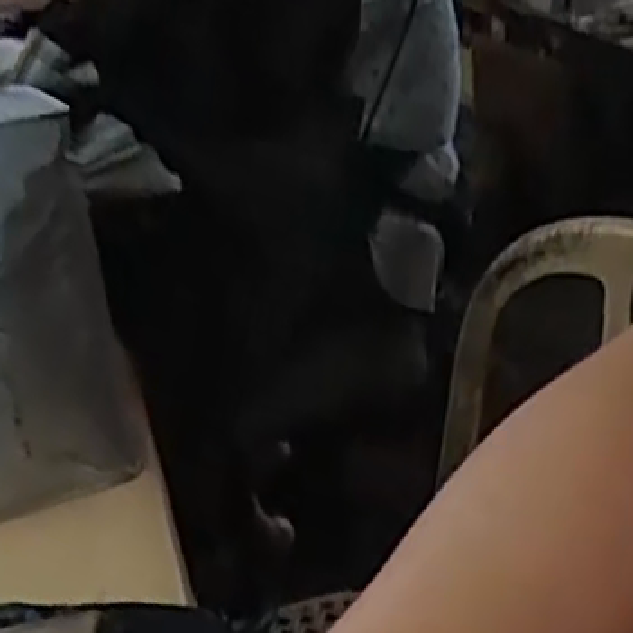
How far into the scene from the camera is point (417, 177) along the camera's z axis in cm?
126.3

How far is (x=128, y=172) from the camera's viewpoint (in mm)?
850

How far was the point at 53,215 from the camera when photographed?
1.978 feet

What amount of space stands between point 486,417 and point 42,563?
590 millimetres

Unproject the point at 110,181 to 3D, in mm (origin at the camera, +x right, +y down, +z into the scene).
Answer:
(-158, -103, 863)

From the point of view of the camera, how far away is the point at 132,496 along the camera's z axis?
0.668 meters

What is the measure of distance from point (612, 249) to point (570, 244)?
36 millimetres

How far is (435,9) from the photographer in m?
1.200

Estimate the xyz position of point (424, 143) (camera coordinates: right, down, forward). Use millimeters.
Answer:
(120, -191, 1269)

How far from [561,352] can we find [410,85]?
0.342 meters

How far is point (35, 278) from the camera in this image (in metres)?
0.605

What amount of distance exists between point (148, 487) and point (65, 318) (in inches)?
4.84

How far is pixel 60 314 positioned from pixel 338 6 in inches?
11.74

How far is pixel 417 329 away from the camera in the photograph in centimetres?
130.5

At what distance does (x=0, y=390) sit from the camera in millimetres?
606

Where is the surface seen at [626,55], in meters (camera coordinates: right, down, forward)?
(0.655, -0.547, 2.442)

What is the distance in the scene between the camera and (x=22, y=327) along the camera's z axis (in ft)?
1.977

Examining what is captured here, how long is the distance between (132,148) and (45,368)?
259 millimetres
